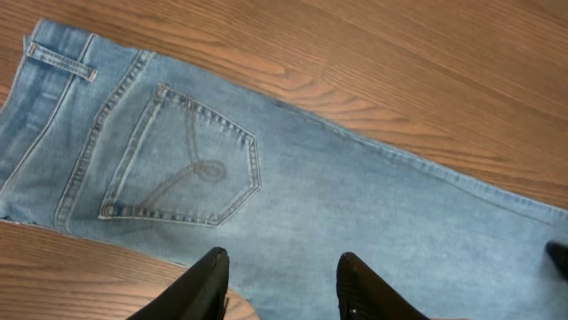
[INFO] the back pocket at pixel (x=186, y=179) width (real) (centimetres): 14.0
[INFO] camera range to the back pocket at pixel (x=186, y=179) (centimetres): 32.5
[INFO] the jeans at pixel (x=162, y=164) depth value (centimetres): 31.9
